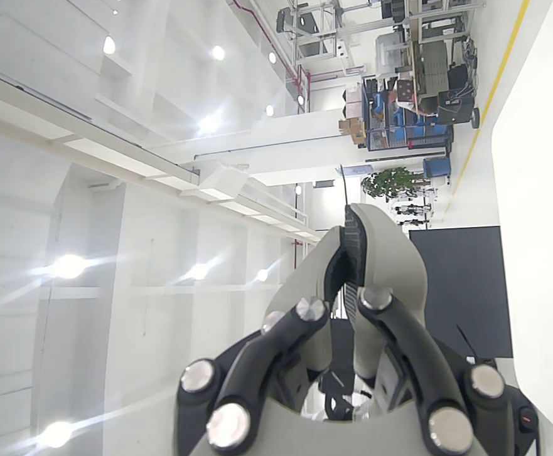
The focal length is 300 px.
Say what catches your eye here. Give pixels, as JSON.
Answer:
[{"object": "zip tie", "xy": [344, 187]}]

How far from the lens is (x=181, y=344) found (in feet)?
13.073

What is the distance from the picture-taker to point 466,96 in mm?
3342

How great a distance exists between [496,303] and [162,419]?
3.826 m

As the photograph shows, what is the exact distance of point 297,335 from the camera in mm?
80

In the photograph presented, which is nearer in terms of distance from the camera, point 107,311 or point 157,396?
point 107,311

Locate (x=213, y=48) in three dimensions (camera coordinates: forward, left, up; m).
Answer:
(4.314, 0.847, 2.532)

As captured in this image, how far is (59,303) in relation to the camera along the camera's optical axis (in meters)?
3.035

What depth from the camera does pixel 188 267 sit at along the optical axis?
13.593ft

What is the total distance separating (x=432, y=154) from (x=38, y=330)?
16.833ft

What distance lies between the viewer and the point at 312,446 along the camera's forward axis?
0.183ft

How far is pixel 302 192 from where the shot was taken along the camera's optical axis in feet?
20.807

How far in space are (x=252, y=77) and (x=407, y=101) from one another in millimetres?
2603

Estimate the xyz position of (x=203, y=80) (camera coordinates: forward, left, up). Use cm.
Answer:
(434.1, 96.9, 207.1)

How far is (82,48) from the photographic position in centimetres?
306.6

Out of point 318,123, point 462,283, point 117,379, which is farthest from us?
point 318,123

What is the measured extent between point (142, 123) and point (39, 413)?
297.5cm

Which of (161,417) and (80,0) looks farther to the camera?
(161,417)
